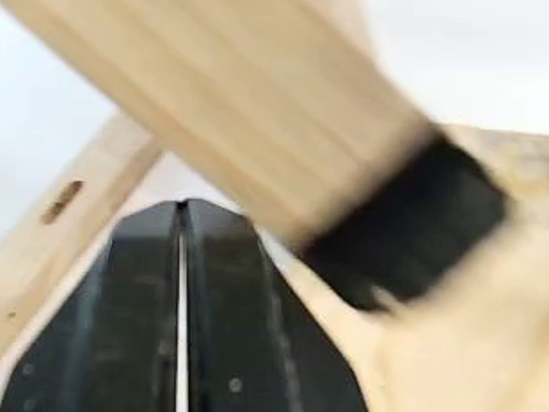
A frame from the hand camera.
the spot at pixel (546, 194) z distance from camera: 19.4 centimetres
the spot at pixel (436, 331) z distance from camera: 17.3 centimetres
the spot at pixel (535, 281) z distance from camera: 17.6 centimetres
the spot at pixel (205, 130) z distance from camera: 6.6 centimetres
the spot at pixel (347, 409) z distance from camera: 6.4 centimetres
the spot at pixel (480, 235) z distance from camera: 7.7 centimetres
